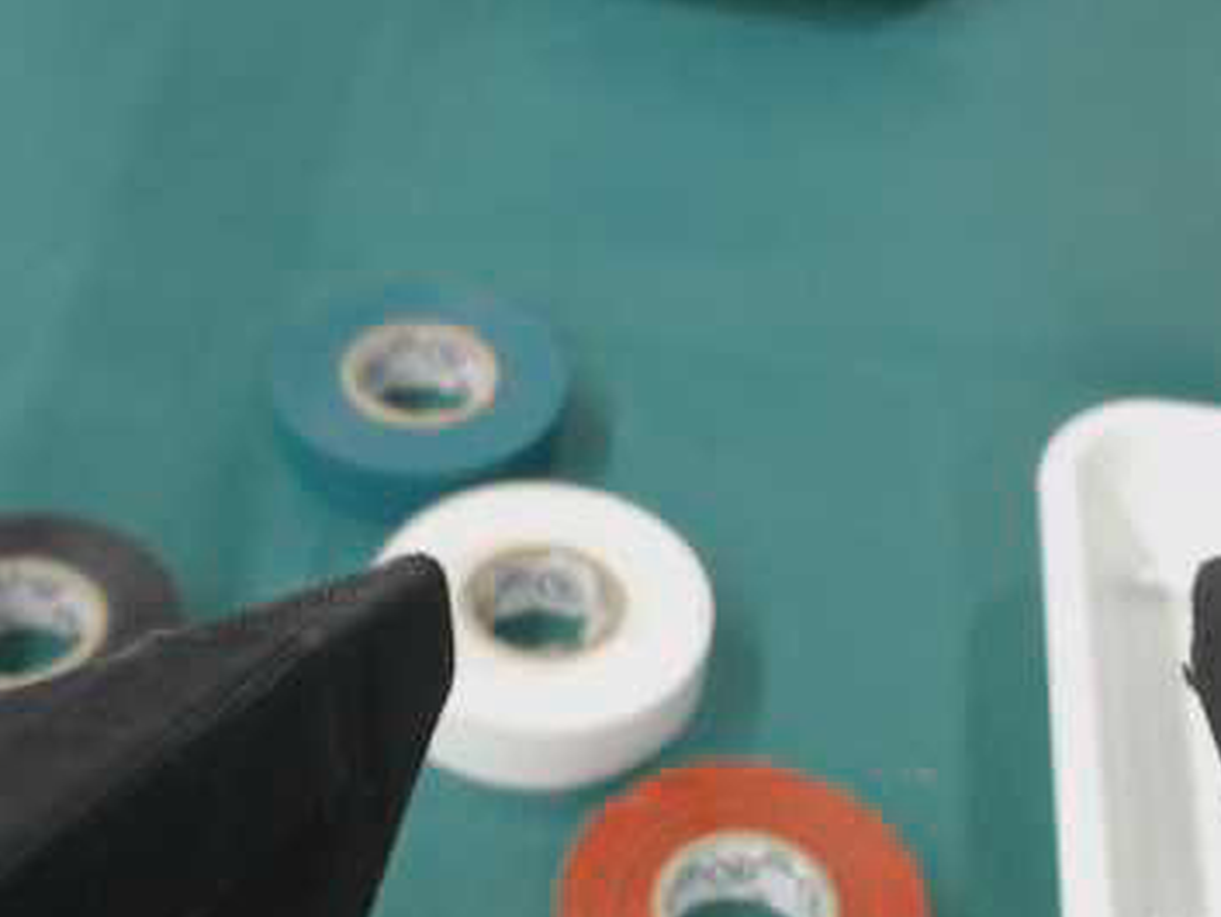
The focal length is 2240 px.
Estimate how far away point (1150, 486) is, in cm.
52.2
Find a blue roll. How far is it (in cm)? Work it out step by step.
Pixel: (416, 389)
Endpoints: (286, 437), (558, 346)
Apparent size = sqrt((558 - 286)^2 + (437 - 346)^2) = 287 px
Actual size: about 7.1 cm
Distance = focal length * actual size / apparent size = 2240 * 7.1 / 287 = 55.4 cm
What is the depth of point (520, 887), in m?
0.448
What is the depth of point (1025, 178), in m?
0.653
